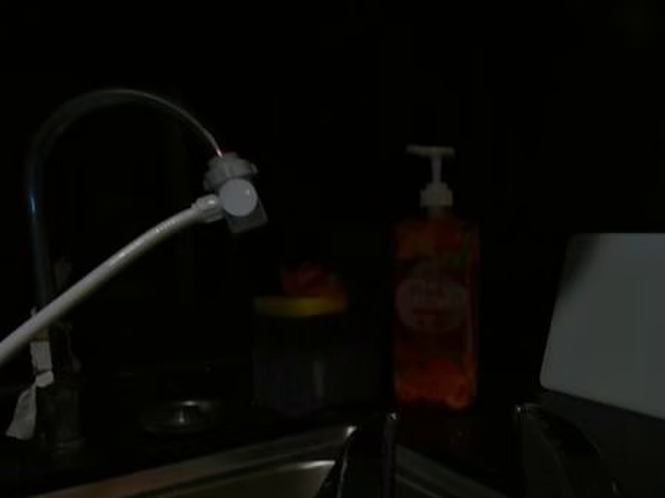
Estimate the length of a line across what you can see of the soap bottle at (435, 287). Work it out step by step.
Physical size ≈ 27.5 cm
Edge pixels: (434, 405), (437, 147)
Size in the image = √((437 - 434)² + (405 - 147)²) = 258 px
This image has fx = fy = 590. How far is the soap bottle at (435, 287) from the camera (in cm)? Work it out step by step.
Depth = focal length × physical size / size in the image = 590 × 27.5 / 258 = 62.9 cm
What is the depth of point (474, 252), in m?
0.62
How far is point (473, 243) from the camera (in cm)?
61.9
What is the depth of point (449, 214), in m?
0.63
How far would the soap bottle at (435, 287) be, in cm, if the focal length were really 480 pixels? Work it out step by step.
Depth = focal length × physical size / size in the image = 480 × 27.5 / 258 = 51.2 cm
